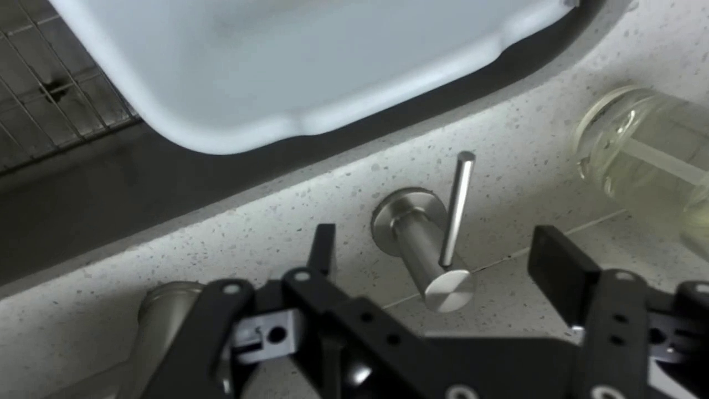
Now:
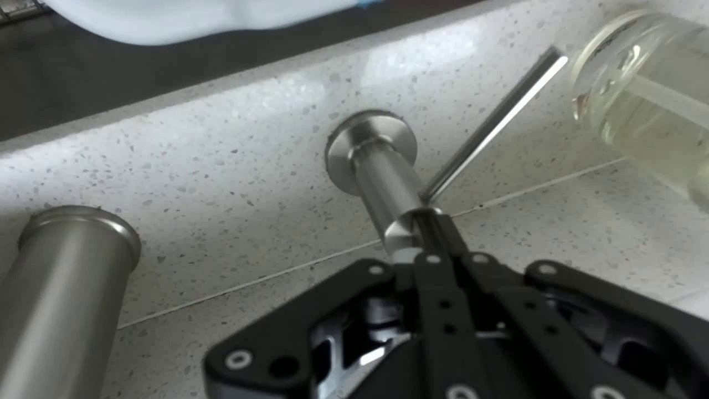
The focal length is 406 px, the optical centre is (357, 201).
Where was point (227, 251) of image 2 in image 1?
hidden
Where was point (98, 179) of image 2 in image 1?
[198, 259]
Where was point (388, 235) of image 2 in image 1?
[427, 292]
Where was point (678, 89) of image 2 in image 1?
[662, 153]
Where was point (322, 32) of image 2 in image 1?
[362, 131]
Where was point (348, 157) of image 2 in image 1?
[390, 226]
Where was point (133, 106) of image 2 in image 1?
[223, 203]
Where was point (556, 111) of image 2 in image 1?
[565, 172]
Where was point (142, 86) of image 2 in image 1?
[227, 185]
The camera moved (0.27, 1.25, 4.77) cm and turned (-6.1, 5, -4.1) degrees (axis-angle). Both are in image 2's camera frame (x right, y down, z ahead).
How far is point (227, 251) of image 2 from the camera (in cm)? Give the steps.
Match in image 1: hidden, so can't triangulate
Depth by eye ≈ 24.0 cm
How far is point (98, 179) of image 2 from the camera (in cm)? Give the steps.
Match in image 1: (198, 259)
Lens distortion: small
With the camera's turn undone = (198, 259) rotated by (6.1, -5, 4.1) degrees = (155, 204)
Parallax in x = 155 − 98 = 57 px
Pixels from centre = 155 − 357 = -202 px
Depth = (focal length × move right − pixels from centre × move ahead) / parallax = (406 × 0.27 − (-202) × 4.77) / 57 = (109.62 − (-963.54)) / 57 = 1073.16 / 57 = 18.8 cm
